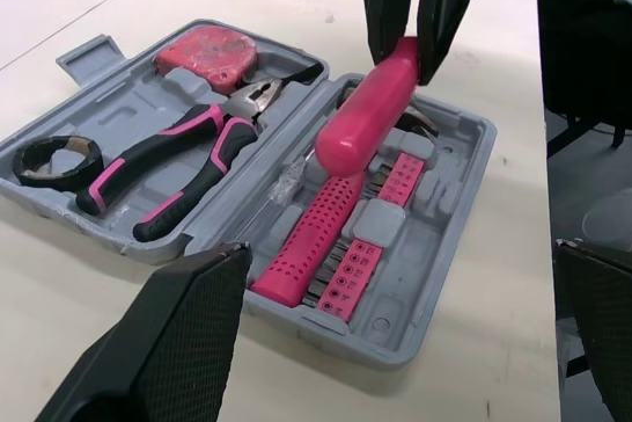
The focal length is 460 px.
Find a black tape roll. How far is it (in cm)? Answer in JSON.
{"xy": [35, 154], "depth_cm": 25.2}
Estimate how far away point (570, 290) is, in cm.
9.7
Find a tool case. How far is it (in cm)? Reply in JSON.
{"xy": [124, 102], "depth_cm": 29.0}
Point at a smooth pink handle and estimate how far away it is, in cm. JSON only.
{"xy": [348, 142], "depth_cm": 17.2}
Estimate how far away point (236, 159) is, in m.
0.266
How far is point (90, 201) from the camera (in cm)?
22.7
